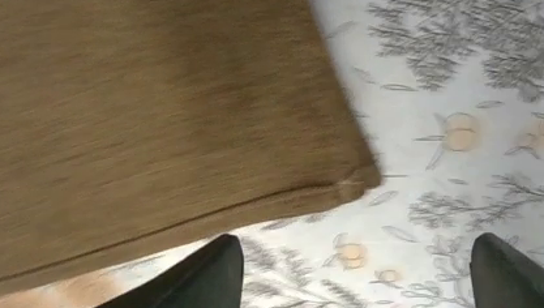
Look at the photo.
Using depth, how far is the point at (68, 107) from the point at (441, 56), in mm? 128 mm
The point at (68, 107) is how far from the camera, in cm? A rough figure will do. 21 cm
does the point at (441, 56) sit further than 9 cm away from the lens Yes
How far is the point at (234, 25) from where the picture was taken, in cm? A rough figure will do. 18 cm
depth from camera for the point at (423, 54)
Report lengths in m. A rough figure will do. 0.17 m
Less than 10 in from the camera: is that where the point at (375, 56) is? Yes
